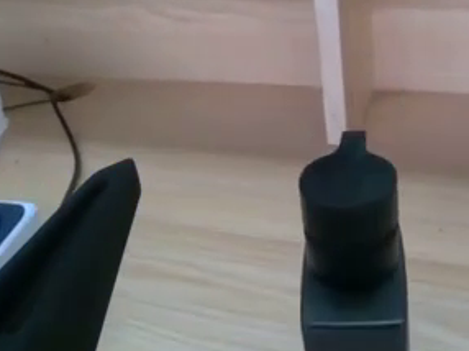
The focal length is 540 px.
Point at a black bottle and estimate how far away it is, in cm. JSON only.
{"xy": [355, 279], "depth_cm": 16.7}
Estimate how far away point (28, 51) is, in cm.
63.2
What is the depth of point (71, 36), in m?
0.596
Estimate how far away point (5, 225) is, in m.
0.286
